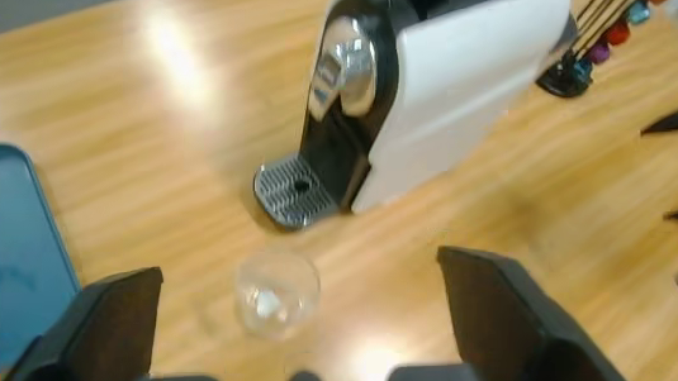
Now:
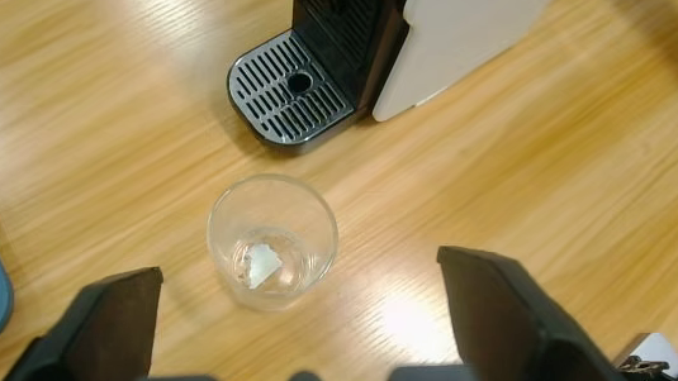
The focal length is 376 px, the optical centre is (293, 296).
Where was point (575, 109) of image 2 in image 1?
[498, 214]
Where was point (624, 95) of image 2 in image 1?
[536, 206]
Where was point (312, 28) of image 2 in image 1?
[314, 151]
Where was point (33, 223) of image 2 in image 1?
[106, 263]
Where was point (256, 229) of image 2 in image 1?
[265, 280]
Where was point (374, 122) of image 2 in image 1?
[352, 214]
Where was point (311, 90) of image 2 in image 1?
[309, 192]
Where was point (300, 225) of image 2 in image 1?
[296, 280]
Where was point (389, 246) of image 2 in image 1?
[360, 299]
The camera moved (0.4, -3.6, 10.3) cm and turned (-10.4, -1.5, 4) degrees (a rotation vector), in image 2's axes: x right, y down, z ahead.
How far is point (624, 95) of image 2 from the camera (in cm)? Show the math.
In image 1: (536, 206)
Lens distortion: too large to triangulate
Estimated depth ≈ 34.8 cm
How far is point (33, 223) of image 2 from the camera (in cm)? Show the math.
In image 1: (106, 263)
Lens distortion: small
With the camera's turn undone = (106, 263) rotated by (10.4, 1.5, -4) degrees = (109, 207)
Parallax in x = 109 − 33 = 76 px
Pixels from centre = 109 − 293 = -184 px
Depth = (focal length × move right − pixels from centre × move ahead) ÷ parallax = (376 × 0.4 − (-184) × 10.3) ÷ 76 = (150.4 − (-1895.2)) ÷ 76 = 2045.6 ÷ 76 = 26.9 cm
